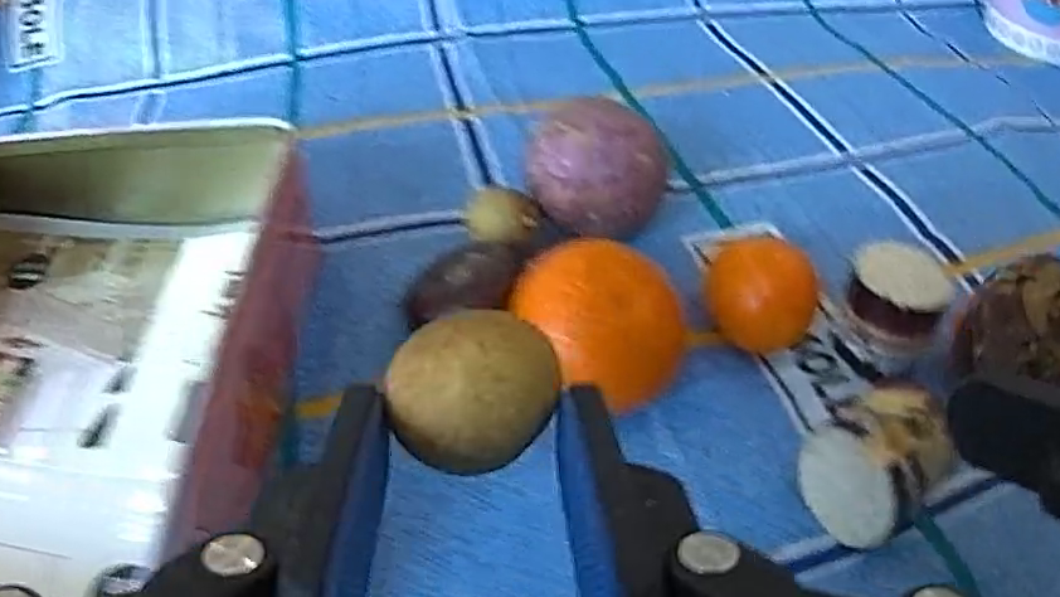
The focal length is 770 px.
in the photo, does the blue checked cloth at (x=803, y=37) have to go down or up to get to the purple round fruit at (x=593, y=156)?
down
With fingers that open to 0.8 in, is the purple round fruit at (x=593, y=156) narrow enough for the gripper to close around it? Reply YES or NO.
NO.
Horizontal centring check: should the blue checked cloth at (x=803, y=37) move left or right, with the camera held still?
left
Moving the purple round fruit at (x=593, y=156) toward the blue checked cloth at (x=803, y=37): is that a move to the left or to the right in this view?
right
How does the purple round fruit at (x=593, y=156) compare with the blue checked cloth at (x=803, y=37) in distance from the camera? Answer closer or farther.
closer
